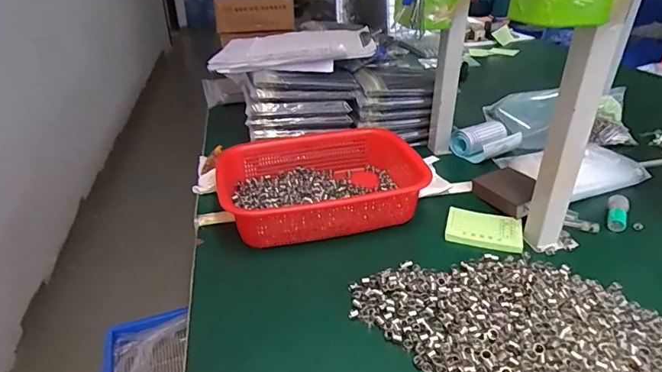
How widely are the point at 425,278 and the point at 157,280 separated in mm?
1838

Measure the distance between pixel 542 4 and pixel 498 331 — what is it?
0.31 metres

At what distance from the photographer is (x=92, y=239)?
1.98m

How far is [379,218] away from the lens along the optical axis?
576mm

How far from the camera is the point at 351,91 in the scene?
0.80 metres

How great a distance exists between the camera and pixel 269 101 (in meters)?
0.75

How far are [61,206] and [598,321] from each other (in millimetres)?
1913

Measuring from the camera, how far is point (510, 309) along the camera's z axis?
450 mm

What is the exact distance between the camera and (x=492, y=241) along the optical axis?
56.6 centimetres

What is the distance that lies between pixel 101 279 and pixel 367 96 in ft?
5.88

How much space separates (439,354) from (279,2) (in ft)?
4.50

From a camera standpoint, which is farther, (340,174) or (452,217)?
(340,174)

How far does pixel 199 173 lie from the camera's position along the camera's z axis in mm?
721

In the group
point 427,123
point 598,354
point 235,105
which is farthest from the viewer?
point 235,105

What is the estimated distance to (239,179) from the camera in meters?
0.68

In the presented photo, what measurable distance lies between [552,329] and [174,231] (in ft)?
6.22

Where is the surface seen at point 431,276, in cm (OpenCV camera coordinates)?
(11.7, 10.5, 49.8)

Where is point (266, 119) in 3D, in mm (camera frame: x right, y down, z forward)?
(-117, -119, 762)

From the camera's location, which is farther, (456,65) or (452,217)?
(456,65)

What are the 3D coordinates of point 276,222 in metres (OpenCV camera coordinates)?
(-0.069, 0.046, 0.538)

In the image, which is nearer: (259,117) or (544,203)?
(544,203)

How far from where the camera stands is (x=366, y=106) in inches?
30.15

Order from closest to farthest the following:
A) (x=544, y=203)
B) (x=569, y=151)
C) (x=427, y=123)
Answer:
(x=569, y=151), (x=544, y=203), (x=427, y=123)
